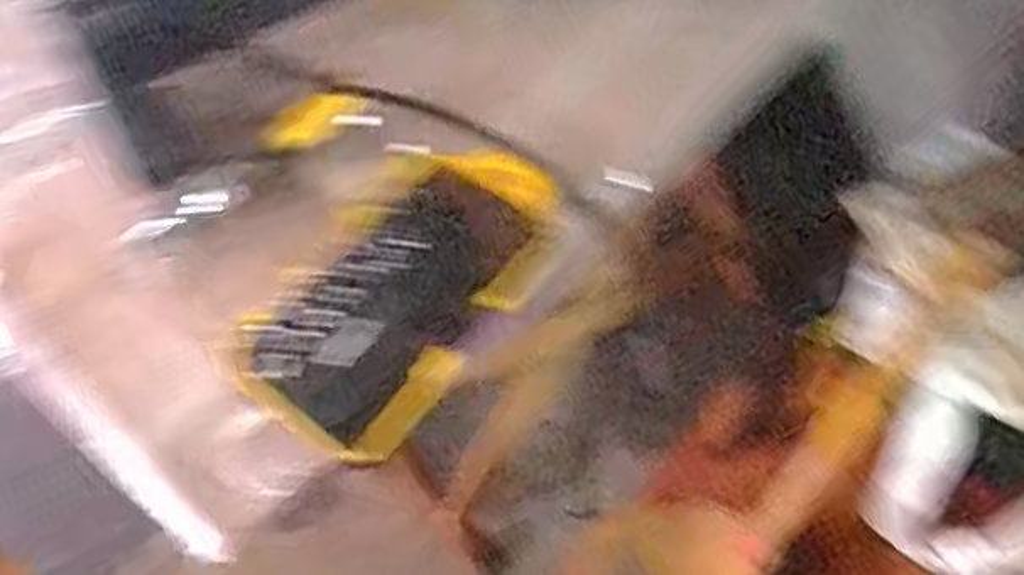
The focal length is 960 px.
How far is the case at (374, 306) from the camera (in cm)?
56.9
